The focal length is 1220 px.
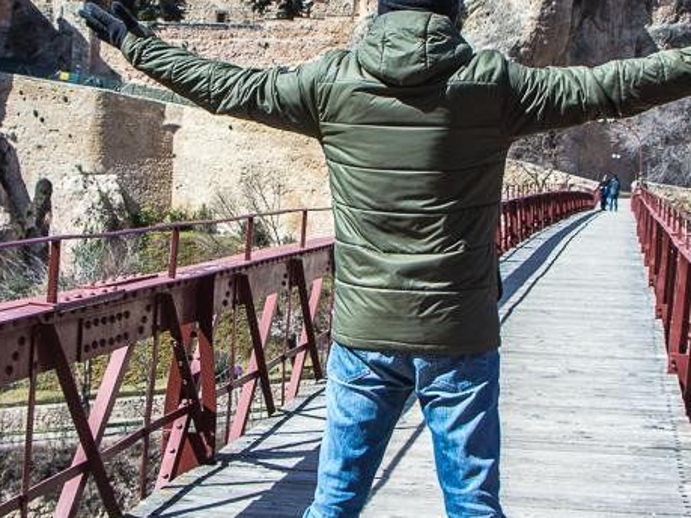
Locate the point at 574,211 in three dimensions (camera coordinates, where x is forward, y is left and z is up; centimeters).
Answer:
(3609, -671, 142)

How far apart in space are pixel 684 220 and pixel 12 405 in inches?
552

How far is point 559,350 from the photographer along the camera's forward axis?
11.2m

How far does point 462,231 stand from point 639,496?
3332 millimetres

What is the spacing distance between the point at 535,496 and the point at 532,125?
128 inches

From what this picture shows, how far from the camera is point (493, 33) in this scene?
144 ft

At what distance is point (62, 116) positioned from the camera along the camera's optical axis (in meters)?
41.5

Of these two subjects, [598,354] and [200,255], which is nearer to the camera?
[598,354]

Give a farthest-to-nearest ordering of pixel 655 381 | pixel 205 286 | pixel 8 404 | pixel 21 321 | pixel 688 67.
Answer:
1. pixel 8 404
2. pixel 655 381
3. pixel 205 286
4. pixel 21 321
5. pixel 688 67

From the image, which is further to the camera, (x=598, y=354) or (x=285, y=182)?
(x=285, y=182)

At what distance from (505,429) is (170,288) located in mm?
2543

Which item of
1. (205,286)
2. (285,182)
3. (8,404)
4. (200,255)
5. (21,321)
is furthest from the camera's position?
(285,182)

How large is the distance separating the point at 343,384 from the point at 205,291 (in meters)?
3.47

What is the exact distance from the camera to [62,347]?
558 centimetres

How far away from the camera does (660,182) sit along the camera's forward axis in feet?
144

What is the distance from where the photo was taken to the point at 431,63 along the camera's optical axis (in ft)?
11.9

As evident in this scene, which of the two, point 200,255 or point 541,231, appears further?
point 200,255

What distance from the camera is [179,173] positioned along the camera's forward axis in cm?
4336

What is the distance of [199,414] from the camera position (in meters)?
7.08

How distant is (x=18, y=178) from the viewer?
4200 centimetres

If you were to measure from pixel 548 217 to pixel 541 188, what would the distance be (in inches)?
230

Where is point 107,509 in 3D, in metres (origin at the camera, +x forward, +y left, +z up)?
(6.08, 1.17, -1.22)

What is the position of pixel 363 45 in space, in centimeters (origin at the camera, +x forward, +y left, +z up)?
(374, -6, 66)
